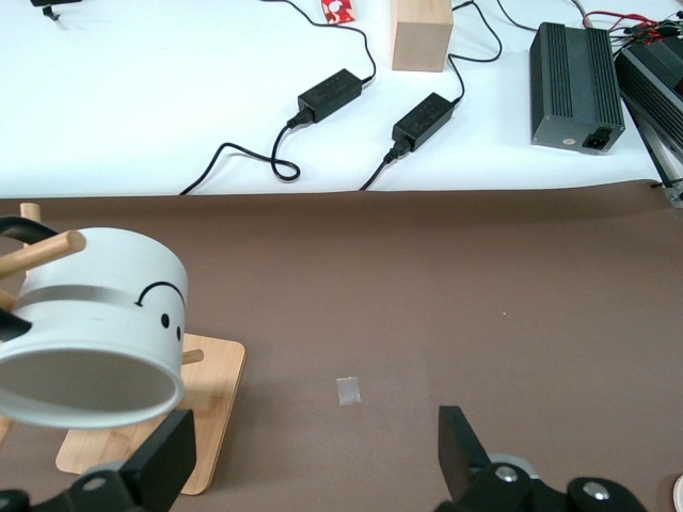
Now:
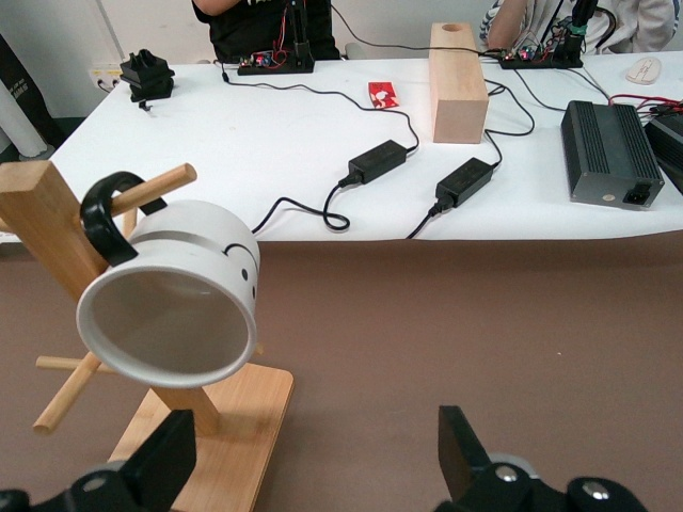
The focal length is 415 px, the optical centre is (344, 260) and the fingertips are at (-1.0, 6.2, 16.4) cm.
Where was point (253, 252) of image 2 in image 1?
[177, 282]
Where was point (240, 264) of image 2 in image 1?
[158, 311]
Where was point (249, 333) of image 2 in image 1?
[175, 383]
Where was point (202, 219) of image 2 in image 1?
[109, 260]
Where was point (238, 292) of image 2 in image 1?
[156, 351]
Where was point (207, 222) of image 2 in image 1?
[116, 263]
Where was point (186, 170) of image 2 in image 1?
[68, 242]
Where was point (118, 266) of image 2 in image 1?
[12, 342]
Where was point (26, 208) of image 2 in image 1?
out of view
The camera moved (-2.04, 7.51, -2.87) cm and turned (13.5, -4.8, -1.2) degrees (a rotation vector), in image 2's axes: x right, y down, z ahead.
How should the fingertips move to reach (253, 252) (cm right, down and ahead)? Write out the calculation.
Same point in image 1: (177, 282)
Lens distortion: small
With the camera's turn undone = (177, 282) rotated by (-13.5, 4.8, 1.2) degrees = (209, 378)
Shift in y = 378 − 252 = 126 px
Pixels from centre = 378 − 260 = 118 px
Depth = (focal length × move down − pixels from centre × move ahead) ÷ shift = (415 × 7.51 − 118 × (-2.87)) ÷ 126 = (3116.65 − (-338.66)) ÷ 126 = 3455.31 ÷ 126 = 27.4 cm
Right of the camera = (x − centre x) × depth ÷ focal length = (253 − 344) × 27.4 ÷ 415 = -6.0 cm
Down from the camera = (y − centre y) × depth ÷ focal length = (252 − 260) × 27.4 ÷ 415 = -0.5 cm
From the fingertips = (right, down, depth) − fingertips = (-6.0, -0.5, 27.4) − (-1.0, 6.2, 16.4) = (-5.0, -6.7, 11.0) cm
Between the fingers? no
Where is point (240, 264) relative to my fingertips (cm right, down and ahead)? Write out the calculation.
Same point in image 1: (158, 311)
Lens distortion: small
With the camera's turn undone = (158, 311) rotated by (-13.5, 4.8, 1.2) degrees = (187, 408)
Shift in y = 408 − 264 = 144 px
Pixels from centre = 408 − 260 = 148 px
Depth = (focal length × move down − pixels from centre × move ahead) ÷ shift = (415 × 7.51 − 148 × (-2.87)) ÷ 144 = (3116.65 − (-424.76)) ÷ 144 = 3541.41 ÷ 144 = 24.6 cm
Right of the camera = (x − centre x) × depth ÷ focal length = (240 − 344) × 24.6 ÷ 415 = -6.2 cm
Down from the camera = (y − centre y) × depth ÷ focal length = (264 − 260) × 24.6 ÷ 415 = 0.2 cm
From the fingertips = (right, down, depth) − fingertips = (-6.2, 0.2, 24.6) − (-1.0, 6.2, 16.4) = (-5.2, -6.0, 8.2) cm
Between the fingers? no
